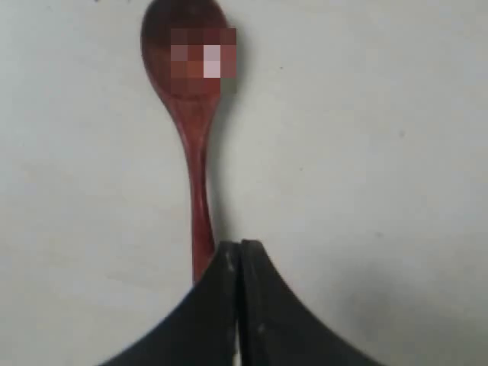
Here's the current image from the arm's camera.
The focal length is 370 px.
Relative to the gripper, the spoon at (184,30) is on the left.
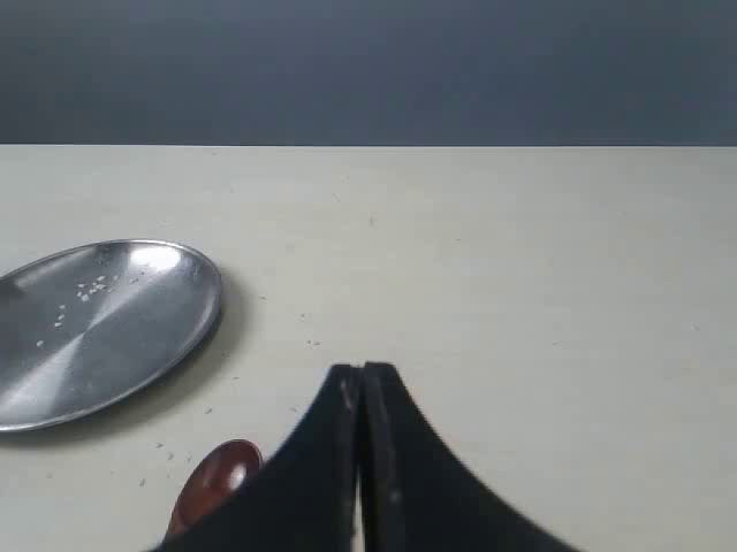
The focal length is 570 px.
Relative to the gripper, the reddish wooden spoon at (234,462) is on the left.
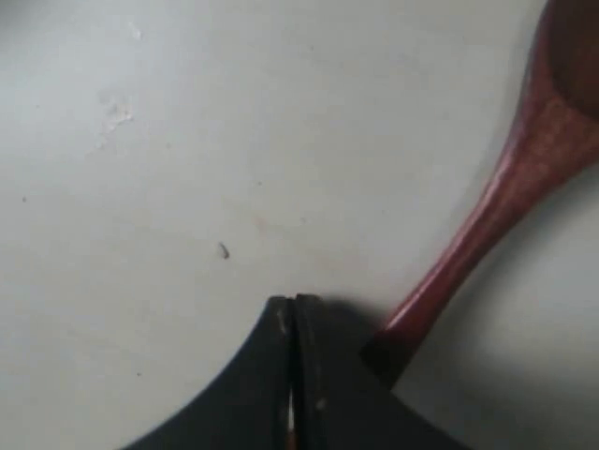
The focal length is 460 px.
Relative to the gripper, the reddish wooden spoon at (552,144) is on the right.
